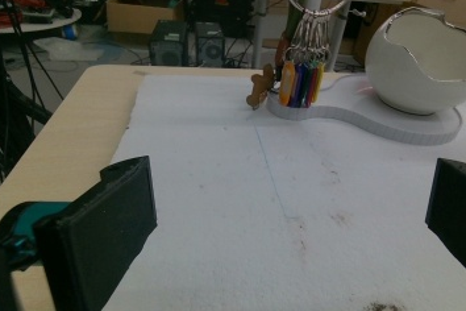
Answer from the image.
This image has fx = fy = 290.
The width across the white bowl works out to 12.6 cm.
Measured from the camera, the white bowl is 30.0 cm away.
